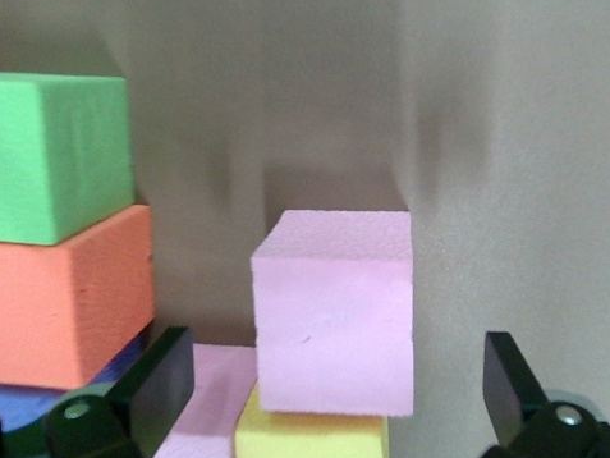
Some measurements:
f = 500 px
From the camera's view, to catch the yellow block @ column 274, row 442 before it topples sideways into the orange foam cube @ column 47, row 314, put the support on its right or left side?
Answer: Left
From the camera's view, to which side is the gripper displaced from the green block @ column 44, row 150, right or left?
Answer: Right
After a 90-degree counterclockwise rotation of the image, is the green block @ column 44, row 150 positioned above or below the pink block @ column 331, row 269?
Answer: Below
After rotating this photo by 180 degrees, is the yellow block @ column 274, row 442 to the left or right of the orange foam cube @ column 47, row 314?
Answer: Left
